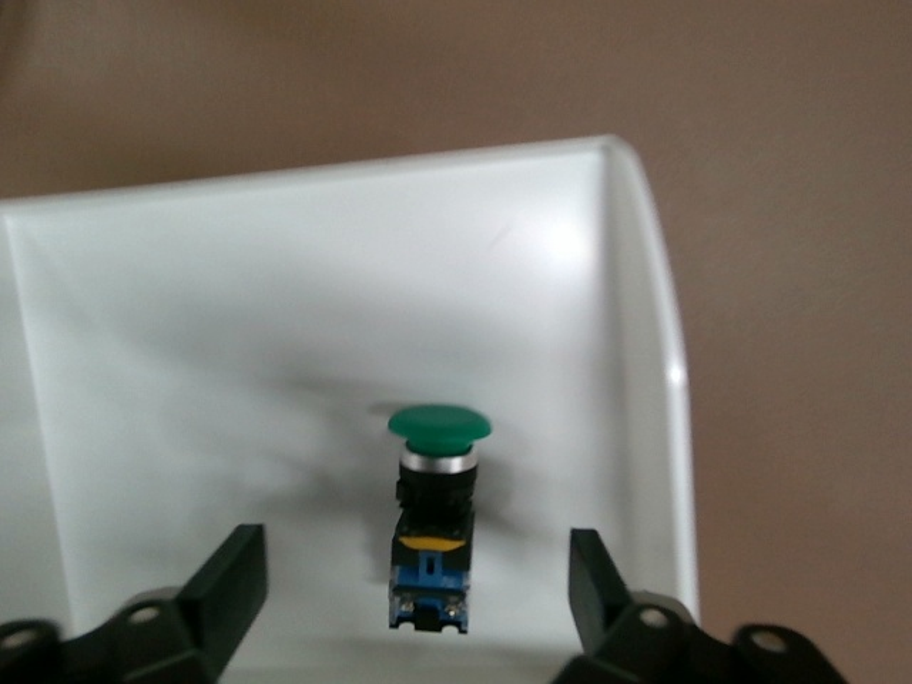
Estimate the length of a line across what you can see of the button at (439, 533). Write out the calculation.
Actual span: about 8.5 cm
Edge pixels: (439, 405), (439, 630)
Apparent span = 630 - 405 = 225 px
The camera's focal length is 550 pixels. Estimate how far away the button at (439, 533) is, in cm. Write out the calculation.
Depth = focal length * actual span / apparent span = 550 * 8.5 / 225 = 20.8 cm
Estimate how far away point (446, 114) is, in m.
0.284
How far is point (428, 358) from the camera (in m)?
0.230
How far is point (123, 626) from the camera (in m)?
0.104
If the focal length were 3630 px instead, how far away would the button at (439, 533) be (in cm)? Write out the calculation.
Depth = focal length * actual span / apparent span = 3630 * 8.5 / 225 = 137.1 cm
